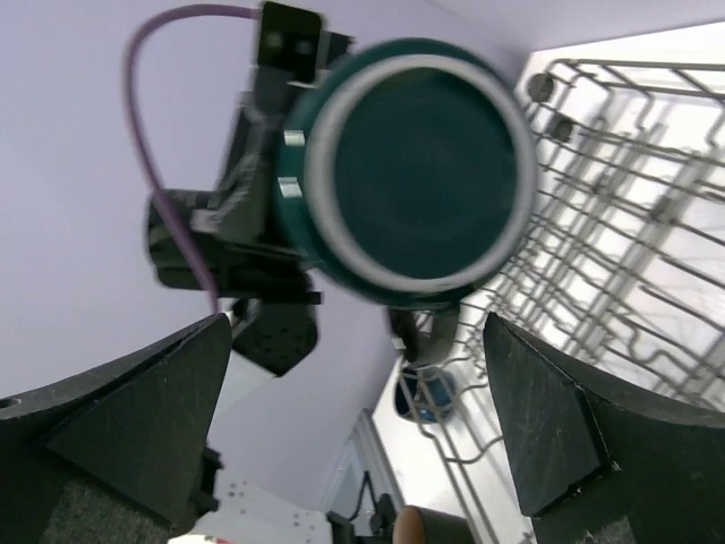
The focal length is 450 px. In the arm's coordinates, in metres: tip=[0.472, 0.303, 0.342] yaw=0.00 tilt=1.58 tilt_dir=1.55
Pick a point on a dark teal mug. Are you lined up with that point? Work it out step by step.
Dark teal mug: pixel (406, 172)
Going straight down, the gripper lands at: (437, 347)
Offset right in the image ≈ 0.046 m (as if seen from straight overhead; perspective puts the point's pixel left of the landing spot)
Offset up in the image ≈ 0.025 m
Image right, in the arm's axes = (cos(yaw), sin(yaw)) = (cos(0.00), sin(0.00)) = (1.000, 0.000)
Image up, in the arm's axes = (-sin(yaw), cos(yaw)) = (0.000, 1.000)
Move = offset right × image right + offset up × image up = 0.046 × (1.000, 0.000) + 0.025 × (0.000, 1.000) = (0.046, 0.025) m
Goal = tip + move = (0.472, 0.303) + (0.046, 0.025) = (0.518, 0.328) m
Length of the move = √(0.046² + 0.025²) = 0.052 m
Lined up (within 0.02 m)? 0.052 ≥ 0.02, so no
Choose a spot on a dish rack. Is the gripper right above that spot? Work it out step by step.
Dish rack: pixel (615, 277)
Going straight down, the gripper lands at: (437, 347)
Offset right in the image ≈ -0.082 m (as if seen from straight overhead; perspective puts the point's pixel right of the landing spot)
Offset up in the image ≈ 0.205 m
Image right, in the arm's axes = (cos(yaw), sin(yaw)) = (cos(0.00), sin(0.00)) = (1.000, 0.000)
Image up, in the arm's axes = (-sin(yaw), cos(yaw)) = (0.000, 1.000)
Move = offset right × image right + offset up × image up = -0.082 × (1.000, 0.000) + 0.205 × (0.000, 1.000) = (-0.082, 0.205) m
Goal = tip + move = (0.472, 0.303) + (-0.082, 0.205) = (0.390, 0.508) m
Length of the move = √((-0.082)² + 0.205²) = 0.221 m
Lined up (within 0.02 m)? 0.221 ≥ 0.02, so no
